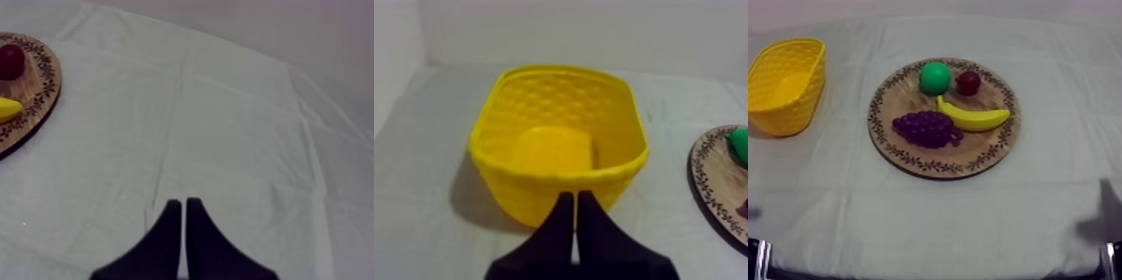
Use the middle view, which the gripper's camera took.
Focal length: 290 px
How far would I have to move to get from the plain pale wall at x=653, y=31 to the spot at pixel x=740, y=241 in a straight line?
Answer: 52.7 cm
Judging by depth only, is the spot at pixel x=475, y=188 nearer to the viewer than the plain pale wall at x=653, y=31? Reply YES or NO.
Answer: YES
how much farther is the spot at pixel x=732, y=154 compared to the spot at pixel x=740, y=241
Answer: 15.2 cm
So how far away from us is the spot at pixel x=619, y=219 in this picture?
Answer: 36.3 cm
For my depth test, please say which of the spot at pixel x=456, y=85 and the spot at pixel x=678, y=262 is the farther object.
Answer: the spot at pixel x=456, y=85
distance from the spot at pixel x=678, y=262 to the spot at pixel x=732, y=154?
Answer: 26.1 cm
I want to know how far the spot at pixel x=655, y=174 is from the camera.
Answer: 43.0 cm
